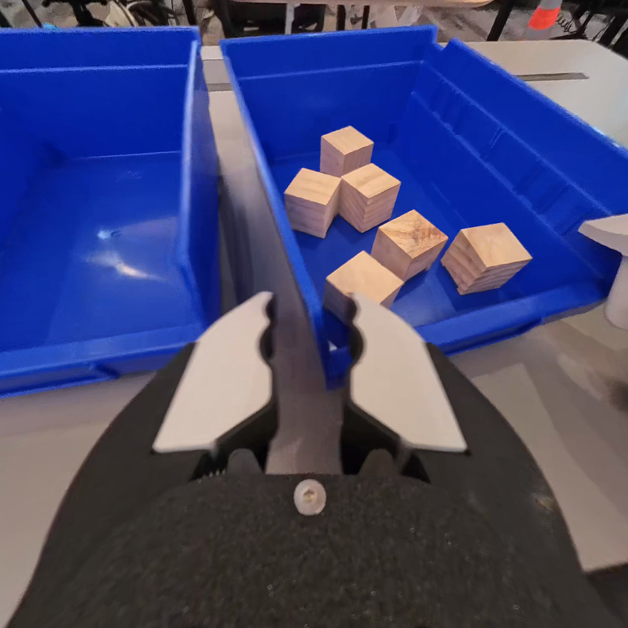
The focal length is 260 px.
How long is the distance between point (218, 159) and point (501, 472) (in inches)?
14.53

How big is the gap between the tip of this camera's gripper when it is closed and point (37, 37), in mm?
346

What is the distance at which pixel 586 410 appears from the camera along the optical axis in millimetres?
183

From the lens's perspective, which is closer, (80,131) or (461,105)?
(461,105)

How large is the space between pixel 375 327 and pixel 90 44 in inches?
14.30

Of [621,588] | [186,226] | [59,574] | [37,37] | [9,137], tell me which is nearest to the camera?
[59,574]

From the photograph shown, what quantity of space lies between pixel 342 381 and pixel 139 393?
10.1 cm

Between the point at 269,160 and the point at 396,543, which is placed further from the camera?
the point at 269,160

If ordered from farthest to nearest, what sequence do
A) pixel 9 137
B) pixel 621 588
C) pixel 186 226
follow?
pixel 9 137, pixel 621 588, pixel 186 226

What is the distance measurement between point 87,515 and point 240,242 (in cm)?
22.9

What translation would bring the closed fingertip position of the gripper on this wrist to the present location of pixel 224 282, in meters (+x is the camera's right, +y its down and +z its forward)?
(-0.076, -0.018, 0.084)

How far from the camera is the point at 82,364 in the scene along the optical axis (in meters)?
0.138

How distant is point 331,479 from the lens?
0.169 ft

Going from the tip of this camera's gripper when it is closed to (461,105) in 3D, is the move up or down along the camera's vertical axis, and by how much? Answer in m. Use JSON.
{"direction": "up", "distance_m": 0.185}

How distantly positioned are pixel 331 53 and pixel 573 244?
268 mm

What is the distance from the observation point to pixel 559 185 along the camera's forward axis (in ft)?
0.618

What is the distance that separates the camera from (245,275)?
23.2cm

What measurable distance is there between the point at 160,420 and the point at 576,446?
243 millimetres

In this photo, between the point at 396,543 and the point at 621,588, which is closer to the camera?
the point at 396,543

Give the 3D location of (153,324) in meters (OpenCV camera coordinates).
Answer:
(-0.124, 0.008, 0.203)

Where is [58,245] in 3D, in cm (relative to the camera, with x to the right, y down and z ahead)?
(-23.1, -6.2, 23.8)

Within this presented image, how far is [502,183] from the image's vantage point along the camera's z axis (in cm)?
22.3

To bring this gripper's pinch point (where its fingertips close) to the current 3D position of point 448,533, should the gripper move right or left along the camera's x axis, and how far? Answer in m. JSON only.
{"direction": "right", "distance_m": 0.024}

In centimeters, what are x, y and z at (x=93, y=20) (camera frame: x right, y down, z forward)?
(-158.7, -210.7, 189.3)

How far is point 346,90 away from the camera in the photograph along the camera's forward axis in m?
0.278

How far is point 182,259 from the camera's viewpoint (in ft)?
0.359

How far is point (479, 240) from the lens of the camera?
20.2cm
